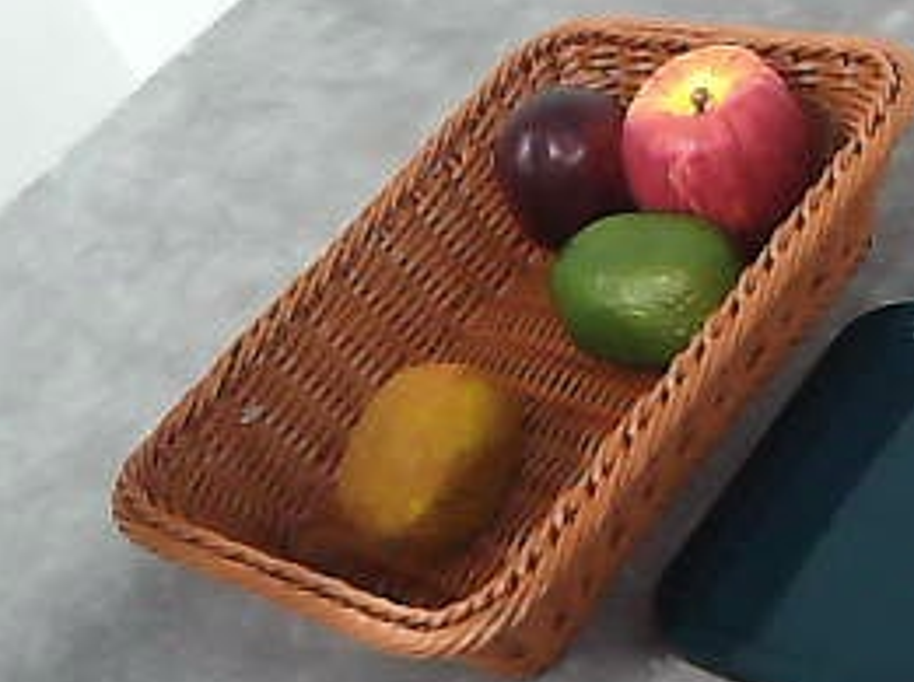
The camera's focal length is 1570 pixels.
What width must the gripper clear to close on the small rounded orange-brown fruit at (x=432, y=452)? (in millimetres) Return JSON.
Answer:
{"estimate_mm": 55}
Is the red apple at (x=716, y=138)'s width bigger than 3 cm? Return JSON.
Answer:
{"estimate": true}
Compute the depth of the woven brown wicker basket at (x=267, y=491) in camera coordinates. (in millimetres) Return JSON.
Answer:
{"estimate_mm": 590}
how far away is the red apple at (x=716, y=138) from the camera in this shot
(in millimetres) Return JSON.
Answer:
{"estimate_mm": 551}
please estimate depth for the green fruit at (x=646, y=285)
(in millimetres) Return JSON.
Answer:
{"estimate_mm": 539}
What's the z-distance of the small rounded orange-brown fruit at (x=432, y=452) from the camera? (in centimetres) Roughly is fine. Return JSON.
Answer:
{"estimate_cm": 53}
